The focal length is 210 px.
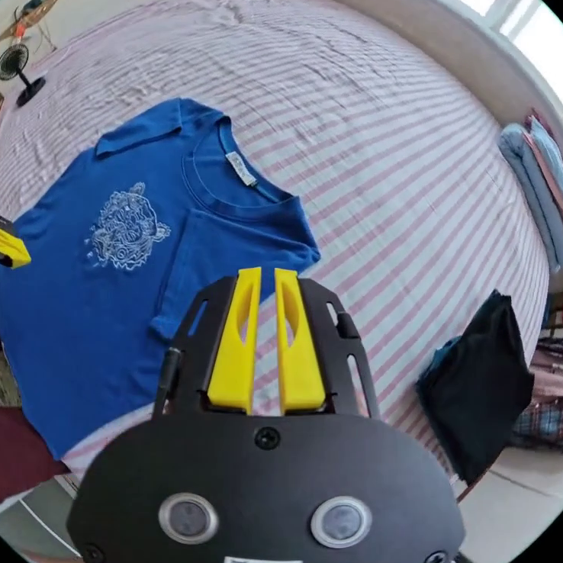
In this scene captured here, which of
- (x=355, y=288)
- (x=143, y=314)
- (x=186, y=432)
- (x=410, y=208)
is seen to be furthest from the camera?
(x=410, y=208)

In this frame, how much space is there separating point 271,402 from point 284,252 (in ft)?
0.768

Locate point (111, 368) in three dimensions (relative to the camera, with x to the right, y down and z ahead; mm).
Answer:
(-274, 147, 264)

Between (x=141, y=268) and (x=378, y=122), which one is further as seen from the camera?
(x=378, y=122)

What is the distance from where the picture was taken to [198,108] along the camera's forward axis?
342 millimetres

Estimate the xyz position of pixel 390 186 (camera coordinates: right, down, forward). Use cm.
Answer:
(22.8, -19.3, 38.5)

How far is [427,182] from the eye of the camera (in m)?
0.409

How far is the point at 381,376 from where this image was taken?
0.331 m

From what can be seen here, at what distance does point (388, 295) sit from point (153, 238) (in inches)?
16.13

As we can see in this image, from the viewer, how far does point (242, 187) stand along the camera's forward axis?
33.8 cm

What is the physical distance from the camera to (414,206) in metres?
0.390

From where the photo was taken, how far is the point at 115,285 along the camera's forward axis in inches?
11.08

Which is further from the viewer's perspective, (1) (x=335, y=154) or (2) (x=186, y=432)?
(1) (x=335, y=154)

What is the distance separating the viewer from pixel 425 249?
379 millimetres

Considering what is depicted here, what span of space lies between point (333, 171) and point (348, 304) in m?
0.250

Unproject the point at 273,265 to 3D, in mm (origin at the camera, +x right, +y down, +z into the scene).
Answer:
(-12, -25, 322)

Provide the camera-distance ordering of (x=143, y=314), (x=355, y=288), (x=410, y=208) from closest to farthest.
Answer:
(x=143, y=314) < (x=355, y=288) < (x=410, y=208)

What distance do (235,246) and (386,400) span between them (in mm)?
373

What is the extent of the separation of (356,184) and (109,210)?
0.465 metres

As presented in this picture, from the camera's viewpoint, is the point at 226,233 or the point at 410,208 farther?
the point at 410,208

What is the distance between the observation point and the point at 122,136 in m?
0.308

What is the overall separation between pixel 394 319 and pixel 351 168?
29.7 centimetres

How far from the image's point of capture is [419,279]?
36.7cm
